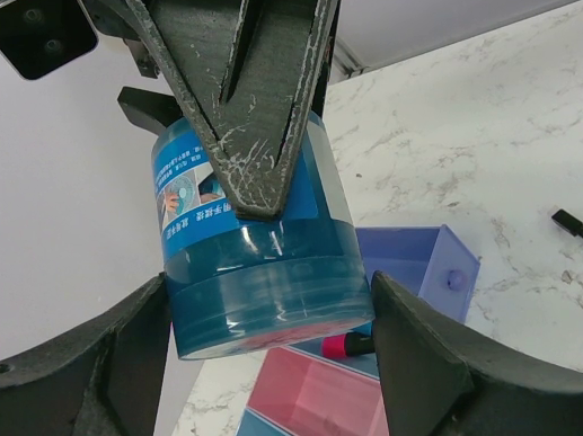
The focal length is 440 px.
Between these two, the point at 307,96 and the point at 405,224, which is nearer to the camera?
the point at 307,96

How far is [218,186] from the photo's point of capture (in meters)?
0.125

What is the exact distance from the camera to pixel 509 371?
0.236 ft

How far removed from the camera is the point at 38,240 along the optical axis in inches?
21.30

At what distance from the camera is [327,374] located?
0.500 m

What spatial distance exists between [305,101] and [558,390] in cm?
9.4

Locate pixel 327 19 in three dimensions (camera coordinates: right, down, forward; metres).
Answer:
(0.010, -0.056, 0.125)

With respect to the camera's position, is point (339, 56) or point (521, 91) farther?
point (339, 56)

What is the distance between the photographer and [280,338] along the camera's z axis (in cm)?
12.8

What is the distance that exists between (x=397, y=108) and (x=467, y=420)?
64.4 cm

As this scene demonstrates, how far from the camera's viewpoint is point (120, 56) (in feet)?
1.993

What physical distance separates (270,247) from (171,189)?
3.8 centimetres

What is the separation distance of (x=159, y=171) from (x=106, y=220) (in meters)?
0.500

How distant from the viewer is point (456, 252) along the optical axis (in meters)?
0.417

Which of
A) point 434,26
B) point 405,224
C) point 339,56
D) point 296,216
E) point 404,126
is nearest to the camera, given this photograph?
point 296,216

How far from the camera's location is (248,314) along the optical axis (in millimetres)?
113

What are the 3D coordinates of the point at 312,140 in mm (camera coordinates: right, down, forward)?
(7, -24, 139)

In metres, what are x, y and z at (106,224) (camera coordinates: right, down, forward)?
(-0.253, 0.009, 0.594)

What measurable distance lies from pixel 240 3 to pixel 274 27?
0.014 metres

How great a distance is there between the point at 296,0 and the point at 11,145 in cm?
51.5

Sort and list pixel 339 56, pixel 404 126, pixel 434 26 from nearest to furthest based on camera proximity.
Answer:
pixel 404 126, pixel 434 26, pixel 339 56

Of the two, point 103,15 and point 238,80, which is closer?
point 238,80

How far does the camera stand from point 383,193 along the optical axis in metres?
0.598
